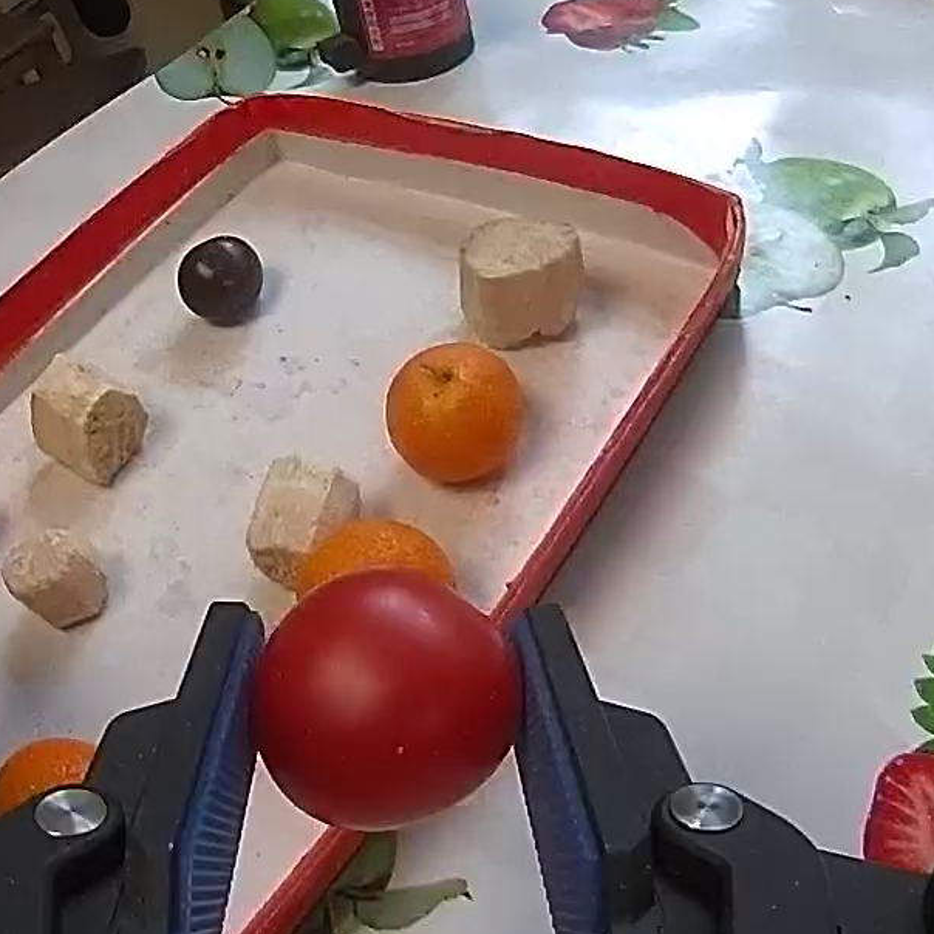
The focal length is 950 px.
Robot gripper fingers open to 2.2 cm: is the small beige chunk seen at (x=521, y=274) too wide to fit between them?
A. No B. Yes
B
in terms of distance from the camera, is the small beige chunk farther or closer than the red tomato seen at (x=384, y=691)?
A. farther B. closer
A
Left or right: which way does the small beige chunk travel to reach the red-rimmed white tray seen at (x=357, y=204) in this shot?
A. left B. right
A
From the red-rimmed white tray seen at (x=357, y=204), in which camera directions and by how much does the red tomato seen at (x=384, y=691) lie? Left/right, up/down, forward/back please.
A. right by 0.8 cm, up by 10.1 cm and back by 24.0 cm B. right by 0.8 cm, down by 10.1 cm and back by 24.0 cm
B
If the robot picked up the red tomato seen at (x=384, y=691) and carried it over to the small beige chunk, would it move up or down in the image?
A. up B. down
A
